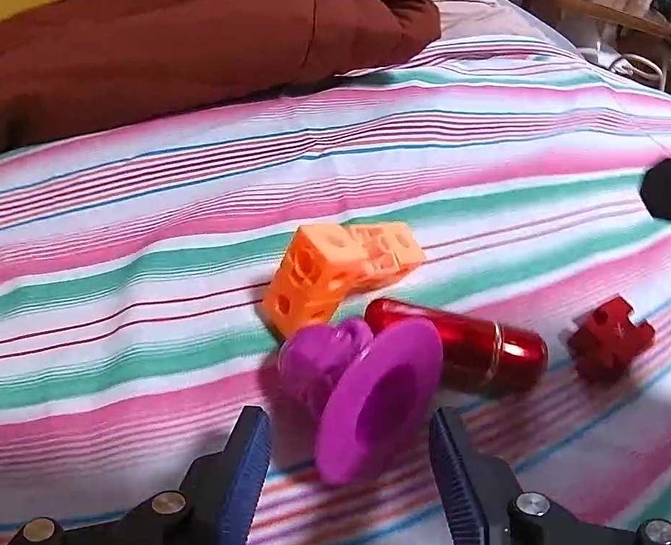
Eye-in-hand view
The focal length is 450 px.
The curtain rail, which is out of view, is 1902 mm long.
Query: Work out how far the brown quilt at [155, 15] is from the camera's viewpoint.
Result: 223 mm
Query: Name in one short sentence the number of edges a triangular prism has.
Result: A triangular prism has nine edges.
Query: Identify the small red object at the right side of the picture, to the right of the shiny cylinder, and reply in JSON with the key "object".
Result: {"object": "interlocking cube block"}
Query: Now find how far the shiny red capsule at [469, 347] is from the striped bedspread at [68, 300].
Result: 162 mm
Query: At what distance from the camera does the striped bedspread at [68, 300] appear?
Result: 165 mm
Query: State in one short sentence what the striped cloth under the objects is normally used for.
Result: It is normally used to cover a bed.
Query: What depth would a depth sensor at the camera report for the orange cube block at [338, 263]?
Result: 149 mm
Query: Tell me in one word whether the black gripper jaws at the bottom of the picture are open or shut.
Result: Open
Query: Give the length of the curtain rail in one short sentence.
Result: The curtain rail is 1902 mm long.
